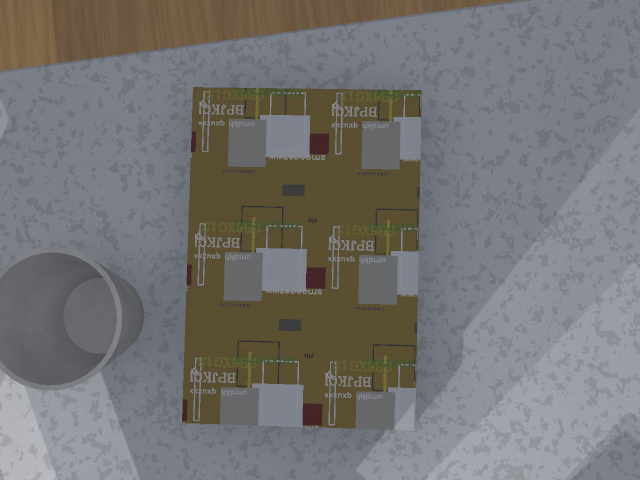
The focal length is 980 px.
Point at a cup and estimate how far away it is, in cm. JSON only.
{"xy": [63, 318], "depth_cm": 65.5}
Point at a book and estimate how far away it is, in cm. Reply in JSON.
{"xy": [303, 258], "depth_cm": 62.7}
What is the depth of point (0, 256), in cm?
66.4
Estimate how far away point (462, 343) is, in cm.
64.5
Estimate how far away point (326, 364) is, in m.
0.623
